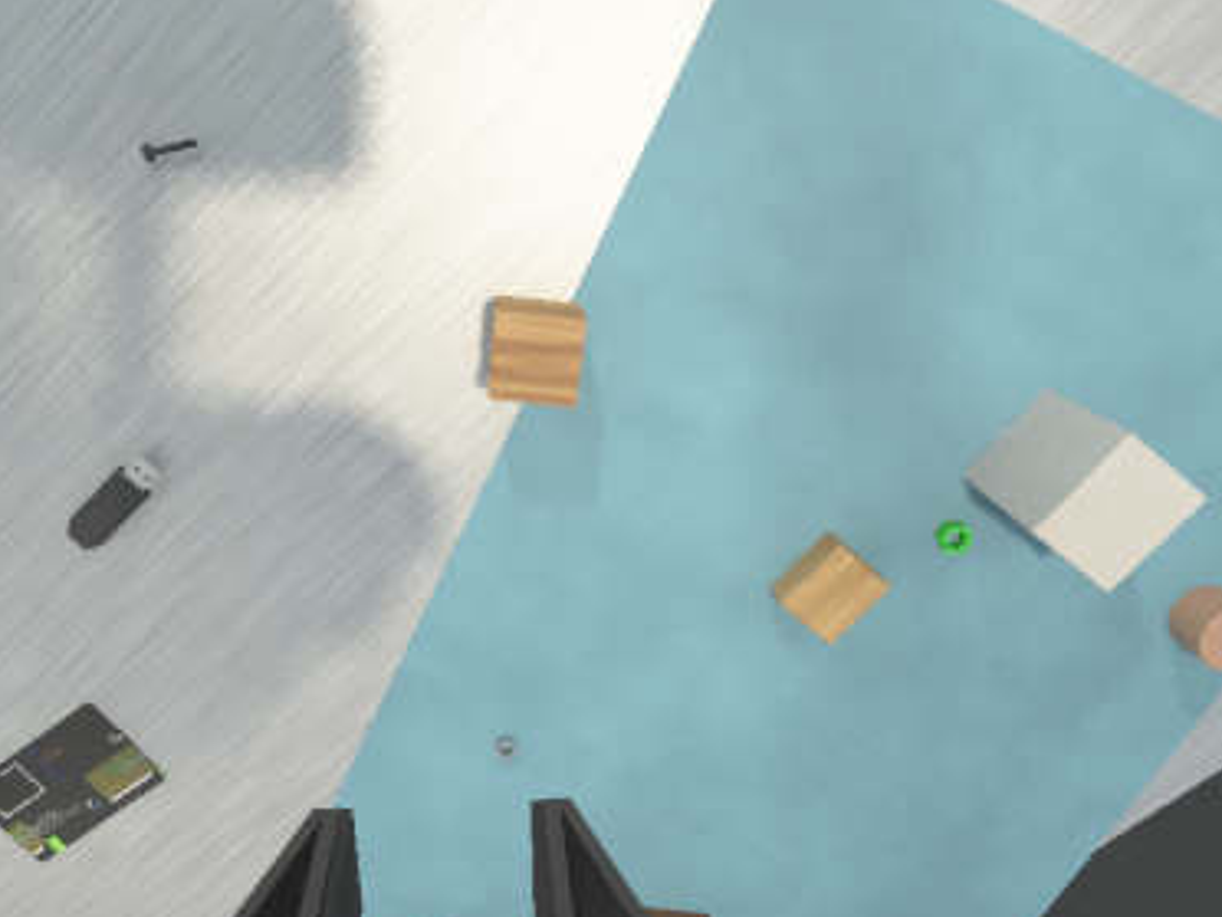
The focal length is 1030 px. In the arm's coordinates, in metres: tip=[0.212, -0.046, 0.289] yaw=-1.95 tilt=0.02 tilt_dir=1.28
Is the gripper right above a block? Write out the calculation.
Block: at (537, 353)
Where the gripper would land: (482, 328)
Gap right in the picture: about 0.022 m
Gap up in the picture: about -0.003 m
Picture right, in the arm's axes = (cos(yaw), sin(yaw)) = (cos(-1.95), sin(-1.95)) = (-0.370, -0.929)
Picture up, in the arm's axes = (-sin(yaw), cos(yaw)) = (0.929, -0.370)
Move = gap right * picture right + gap up * picture up = 0.022 * (-0.370, -0.929) + (-0.003) * (0.929, -0.370) = (-0.011, -0.019) m
Target = tip + move = (0.212, -0.046) + (-0.011, -0.019) = (0.201, -0.065) m
Length of the move = sqrt((-0.011)^2 + (-0.019)^2) = 0.022 m
Lined up (within 0.02 m)? 0.022 >= 0.02, so no
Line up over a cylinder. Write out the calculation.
Cylinder: at (1220, 629)
Where the gripper would land: (482, 328)
Gap right in the picture: about 0.316 m
Gap up in the picture: about -0.137 m
Picture right, in the arm's axes = (cos(yaw), sin(yaw)) = (cos(-1.95), sin(-1.95)) = (-0.370, -0.929)
Picture up, in the arm's axes = (-sin(yaw), cos(yaw)) = (0.929, -0.370)
Move = gap right * picture right + gap up * picture up = 0.316 * (-0.370, -0.929) + (-0.137) * (0.929, -0.370) = (-0.244, -0.243) m
Target = tip + move = (0.212, -0.046) + (-0.244, -0.243) = (-0.032, -0.289) m
Length of the move = sqrt((-0.244)^2 + (-0.243)^2) = 0.344 m
Lined up before moving (within 0.02 m)? 0.344 >= 0.02, so no
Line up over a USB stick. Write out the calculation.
USB stick: at (113, 501)
Where the gripper would land: (482, 328)
Gap right in the picture: about -0.159 m
Gap up in the picture: about -0.068 m
Picture right, in the arm's axes = (cos(yaw), sin(yaw)) = (cos(-1.95), sin(-1.95)) = (-0.370, -0.929)
Picture up, in the arm's axes = (-sin(yaw), cos(yaw)) = (0.929, -0.370)
Move = gap right * picture right + gap up * picture up = -0.159 * (-0.370, -0.929) + (-0.068) * (0.929, -0.370) = (-0.004, 0.173) m
Target = tip + move = (0.212, -0.046) + (-0.004, 0.173) = (0.208, 0.127) m
Length of the move = sqrt((-0.004)^2 + 0.173^2) = 0.173 m
Lined up before moving (within 0.02 m)? 0.173 >= 0.02, so no
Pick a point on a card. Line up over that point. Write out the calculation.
Card: at (64, 783)
Where the gripper would land: (482, 328)
Gap right in the picture: about -0.210 m
Gap up in the picture: about -0.215 m
Picture right, in the arm's axes = (cos(yaw), sin(yaw)) = (cos(-1.95), sin(-1.95)) = (-0.370, -0.929)
Picture up, in the arm's axes = (-sin(yaw), cos(yaw)) = (0.929, -0.370)
Move = gap right * picture right + gap up * picture up = -0.210 * (-0.370, -0.929) + (-0.215) * (0.929, -0.370) = (-0.122, 0.275) m
Target = tip + move = (0.212, -0.046) + (-0.122, 0.275) = (0.090, 0.229) m
Length of the move = sqrt((-0.122)^2 + 0.275^2) = 0.301 m
Lined up before moving (within 0.02 m)? 0.301 >= 0.02, so no
